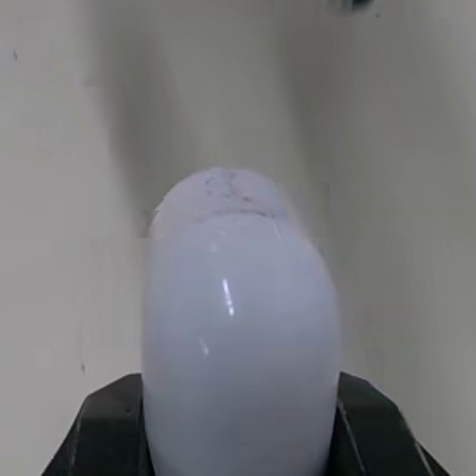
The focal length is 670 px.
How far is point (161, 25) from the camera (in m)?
0.18
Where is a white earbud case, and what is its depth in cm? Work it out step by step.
Pixel: (235, 375)
Opposite edges: (144, 398), (337, 398)
Size in the image = 337 − 144 = 193 px
Physical size ≈ 2.0 cm
Distance = focal length × physical size / size in the image = 670 × 2.0 / 193 = 6.9 cm
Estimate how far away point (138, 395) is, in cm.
7.8
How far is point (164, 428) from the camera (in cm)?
6.8
